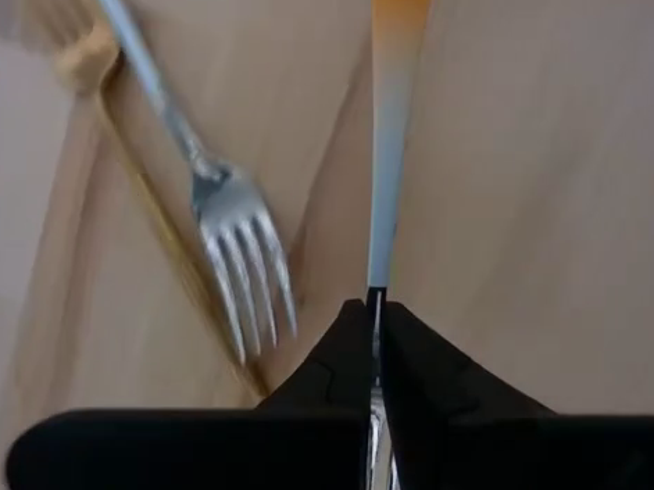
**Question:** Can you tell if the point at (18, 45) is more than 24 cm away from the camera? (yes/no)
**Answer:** no

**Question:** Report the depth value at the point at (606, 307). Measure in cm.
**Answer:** 14.4 cm

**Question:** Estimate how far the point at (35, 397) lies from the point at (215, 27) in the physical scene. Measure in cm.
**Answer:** 15.8 cm

